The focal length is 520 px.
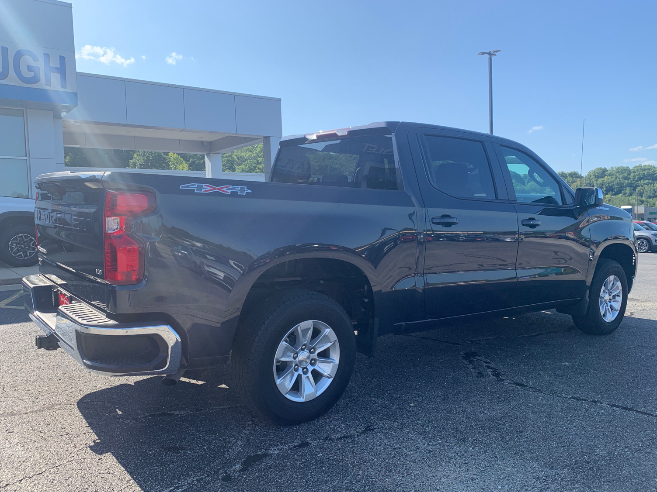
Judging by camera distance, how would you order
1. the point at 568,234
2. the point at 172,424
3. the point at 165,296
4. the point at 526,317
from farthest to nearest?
1. the point at 526,317
2. the point at 568,234
3. the point at 172,424
4. the point at 165,296

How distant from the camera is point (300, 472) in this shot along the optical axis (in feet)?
8.65

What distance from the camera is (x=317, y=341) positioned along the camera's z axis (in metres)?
3.25

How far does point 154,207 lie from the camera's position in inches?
104

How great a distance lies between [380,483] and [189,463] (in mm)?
1014

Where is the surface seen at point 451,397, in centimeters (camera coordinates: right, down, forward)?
(88, 109, 368)

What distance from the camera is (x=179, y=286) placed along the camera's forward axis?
2695 millimetres

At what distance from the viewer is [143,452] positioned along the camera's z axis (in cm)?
283

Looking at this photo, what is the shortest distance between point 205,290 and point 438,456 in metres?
1.56

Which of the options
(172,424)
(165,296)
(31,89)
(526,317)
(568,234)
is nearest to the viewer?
(165,296)

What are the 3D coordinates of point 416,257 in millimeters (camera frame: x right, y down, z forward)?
(626, 84, 3669)

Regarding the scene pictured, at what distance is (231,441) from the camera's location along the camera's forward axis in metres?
2.99

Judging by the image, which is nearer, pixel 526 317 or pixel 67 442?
pixel 67 442

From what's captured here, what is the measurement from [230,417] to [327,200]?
153 centimetres

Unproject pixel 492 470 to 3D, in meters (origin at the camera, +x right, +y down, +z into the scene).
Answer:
(0.85, 1.16, 2.65)

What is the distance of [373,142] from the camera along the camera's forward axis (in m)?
4.05

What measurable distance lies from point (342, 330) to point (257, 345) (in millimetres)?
627

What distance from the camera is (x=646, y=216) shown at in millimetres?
73171

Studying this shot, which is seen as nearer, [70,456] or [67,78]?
[70,456]

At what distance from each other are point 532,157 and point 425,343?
2.06 meters

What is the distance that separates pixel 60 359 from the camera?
14.7 feet

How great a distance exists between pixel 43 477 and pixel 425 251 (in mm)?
2663

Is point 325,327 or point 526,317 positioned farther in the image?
point 526,317
